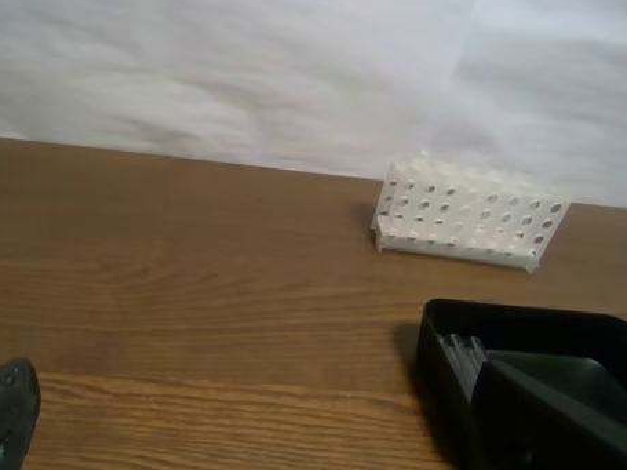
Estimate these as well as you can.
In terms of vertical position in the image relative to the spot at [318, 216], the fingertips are further down.
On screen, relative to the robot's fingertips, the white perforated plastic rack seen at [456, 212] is higher.
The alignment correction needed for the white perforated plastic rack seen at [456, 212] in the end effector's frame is 20 centimetres right and 12 centimetres down.
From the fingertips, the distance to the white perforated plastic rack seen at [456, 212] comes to 43 centimetres.
